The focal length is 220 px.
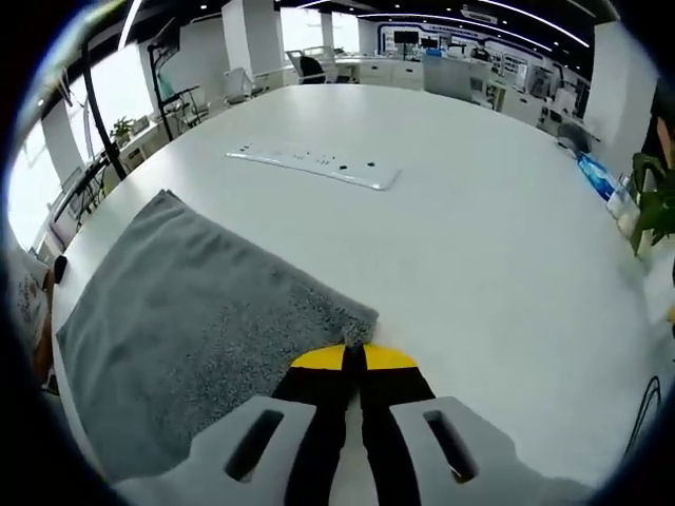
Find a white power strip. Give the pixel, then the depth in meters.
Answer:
[316, 163], 0.262 meters

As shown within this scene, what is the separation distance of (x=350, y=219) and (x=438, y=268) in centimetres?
8.5

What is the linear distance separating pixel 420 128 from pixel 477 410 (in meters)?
0.397

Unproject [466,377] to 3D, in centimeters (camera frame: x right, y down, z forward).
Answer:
(7.2, 8.1, 10.4)

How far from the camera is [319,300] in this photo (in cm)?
13.5

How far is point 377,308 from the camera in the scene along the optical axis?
14.0 centimetres

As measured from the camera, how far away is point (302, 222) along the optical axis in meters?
0.195

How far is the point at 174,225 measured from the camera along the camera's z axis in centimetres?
19.0

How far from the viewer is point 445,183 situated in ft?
0.737

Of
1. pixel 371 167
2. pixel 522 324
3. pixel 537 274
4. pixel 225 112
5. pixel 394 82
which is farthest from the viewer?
pixel 394 82

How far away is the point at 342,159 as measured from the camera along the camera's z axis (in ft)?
0.871

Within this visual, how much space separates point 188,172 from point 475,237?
43.3cm

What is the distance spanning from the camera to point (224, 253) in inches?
6.55

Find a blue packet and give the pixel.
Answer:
[596, 174]

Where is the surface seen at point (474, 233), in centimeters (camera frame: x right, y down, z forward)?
(11.1, -1.0, 17.6)

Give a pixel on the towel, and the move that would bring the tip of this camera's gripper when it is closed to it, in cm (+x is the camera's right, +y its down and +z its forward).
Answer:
(190, 316), offset (-12.7, -0.3, -0.2)

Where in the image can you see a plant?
(656, 200)

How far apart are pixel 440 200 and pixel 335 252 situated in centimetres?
11.8

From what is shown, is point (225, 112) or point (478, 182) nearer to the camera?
point (478, 182)

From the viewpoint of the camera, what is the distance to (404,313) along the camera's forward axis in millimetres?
136

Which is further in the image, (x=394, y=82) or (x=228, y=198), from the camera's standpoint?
(x=394, y=82)
